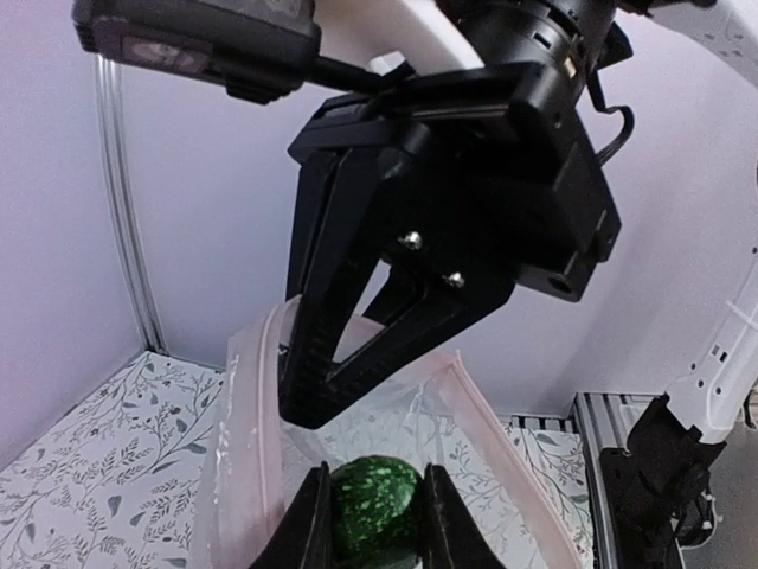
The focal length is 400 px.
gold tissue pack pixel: not in frame
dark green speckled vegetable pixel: <373, 504>
